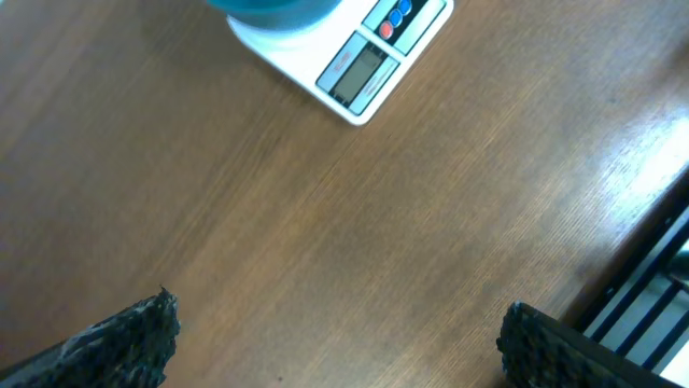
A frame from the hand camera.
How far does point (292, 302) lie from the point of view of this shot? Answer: around 0.345 metres
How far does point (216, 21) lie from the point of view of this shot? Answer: around 0.390 metres
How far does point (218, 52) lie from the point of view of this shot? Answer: around 0.386 metres
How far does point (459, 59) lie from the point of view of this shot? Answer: around 0.342 metres
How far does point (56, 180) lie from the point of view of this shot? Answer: around 0.404 metres
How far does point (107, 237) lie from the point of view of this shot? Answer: around 0.386 metres
